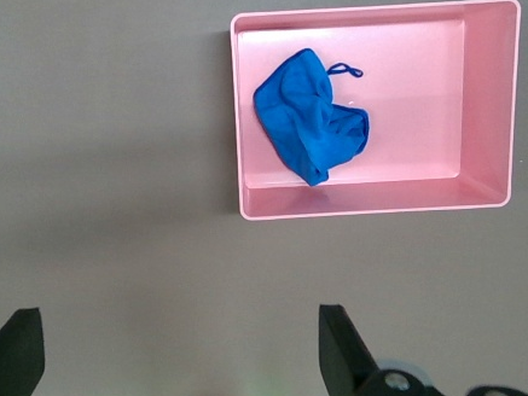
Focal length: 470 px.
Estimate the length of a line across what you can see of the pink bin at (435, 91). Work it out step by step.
True size ≈ 32.7 cm
Edge pixels: (236, 117), (513, 101)
Apparent size = √((513 − 236)² + (117 − 101)²) = 277 px
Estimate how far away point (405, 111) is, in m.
0.632
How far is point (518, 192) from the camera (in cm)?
64.8
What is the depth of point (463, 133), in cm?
63.0
